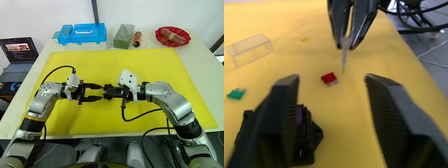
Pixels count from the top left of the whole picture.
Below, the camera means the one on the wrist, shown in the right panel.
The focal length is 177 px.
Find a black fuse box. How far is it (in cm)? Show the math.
Location: (305, 138)
Opposite edges: (306, 164), (310, 113)
Size in the image = sqrt((310 - 306)^2 + (164 - 113)^2) = 51 px
Physical size ≈ 4.5 cm
Depth = focal length * physical size / size in the image = 177 * 4.5 / 51 = 15.6 cm
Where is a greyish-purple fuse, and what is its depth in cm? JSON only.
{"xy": [300, 115], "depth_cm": 16.4}
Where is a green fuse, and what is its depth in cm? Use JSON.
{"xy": [236, 93], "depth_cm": 23.5}
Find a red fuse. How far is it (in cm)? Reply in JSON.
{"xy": [329, 78], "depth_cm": 24.1}
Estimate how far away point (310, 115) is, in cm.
17.6
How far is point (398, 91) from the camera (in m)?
0.071
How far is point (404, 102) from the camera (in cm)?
6.5
